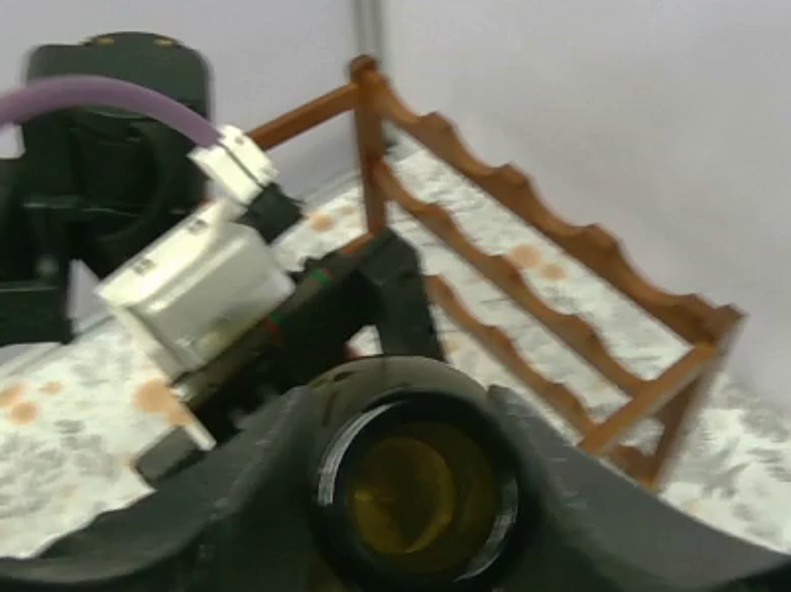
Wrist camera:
How far forward of the tool tip is the reddish-brown rack @ [701, 325], along the tool axis?
(A) 252 millimetres (B) 904 millimetres (C) 477 millimetres
Answer:
(A) 252 millimetres
side-to-side offset of the reddish-brown rack @ [701, 325] from fingertips
(A) 207 millimetres to the right (B) 207 millimetres to the left
Answer:
(A) 207 millimetres to the right
Let me know the depth of the bottle @ [418, 496].
(A) 132 millimetres (B) 200 millimetres
Answer:
(A) 132 millimetres
